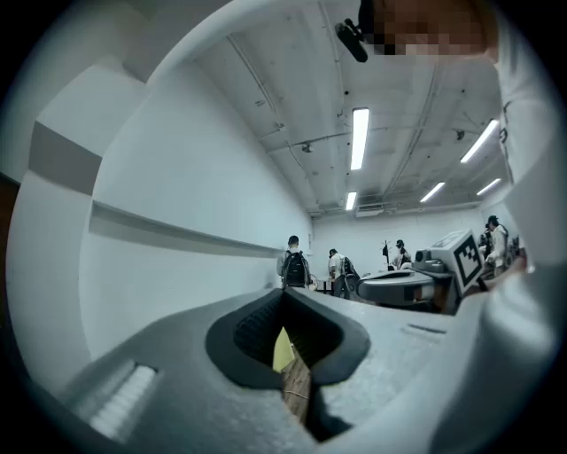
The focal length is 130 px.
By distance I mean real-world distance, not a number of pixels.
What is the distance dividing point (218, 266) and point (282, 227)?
4.775 ft

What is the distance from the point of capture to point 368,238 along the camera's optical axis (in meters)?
4.564

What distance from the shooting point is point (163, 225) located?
29.45 inches

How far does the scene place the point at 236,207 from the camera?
1359 millimetres

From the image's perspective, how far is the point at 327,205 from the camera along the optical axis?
4753 mm

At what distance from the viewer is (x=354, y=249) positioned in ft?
15.153

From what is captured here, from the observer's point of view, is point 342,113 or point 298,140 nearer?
point 342,113

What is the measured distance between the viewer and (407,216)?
4193mm

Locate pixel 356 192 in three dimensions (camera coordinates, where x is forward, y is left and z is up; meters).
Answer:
(3.054, -1.831, 0.789)

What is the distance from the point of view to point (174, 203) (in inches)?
29.38

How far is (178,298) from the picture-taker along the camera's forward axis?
2.589 ft

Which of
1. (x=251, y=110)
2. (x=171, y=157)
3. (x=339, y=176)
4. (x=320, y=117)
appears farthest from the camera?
(x=339, y=176)

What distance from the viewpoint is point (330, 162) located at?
2.798 meters

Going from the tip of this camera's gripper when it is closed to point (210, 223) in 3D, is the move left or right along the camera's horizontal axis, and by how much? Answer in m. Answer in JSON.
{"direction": "left", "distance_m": 0.607}

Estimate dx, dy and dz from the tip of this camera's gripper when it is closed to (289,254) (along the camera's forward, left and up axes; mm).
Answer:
(1930, -85, -407)

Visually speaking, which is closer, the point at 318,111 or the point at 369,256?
the point at 318,111

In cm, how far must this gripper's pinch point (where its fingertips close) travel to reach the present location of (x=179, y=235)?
113.4

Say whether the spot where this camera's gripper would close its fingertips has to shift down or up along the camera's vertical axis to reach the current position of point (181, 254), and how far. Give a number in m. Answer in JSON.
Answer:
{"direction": "down", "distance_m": 0.179}

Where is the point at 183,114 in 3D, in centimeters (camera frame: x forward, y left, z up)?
(75.1, 80.9, 89.4)

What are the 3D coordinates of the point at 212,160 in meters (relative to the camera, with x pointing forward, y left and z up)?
(1.070, 0.647, 0.579)

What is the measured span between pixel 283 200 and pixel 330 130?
5.140ft

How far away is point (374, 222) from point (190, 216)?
5.646 meters

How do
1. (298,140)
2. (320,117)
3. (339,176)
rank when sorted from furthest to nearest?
(339,176), (298,140), (320,117)

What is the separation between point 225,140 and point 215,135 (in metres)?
0.144

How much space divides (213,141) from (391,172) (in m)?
4.203

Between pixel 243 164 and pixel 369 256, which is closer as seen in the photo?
pixel 243 164

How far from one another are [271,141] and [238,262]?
1936mm
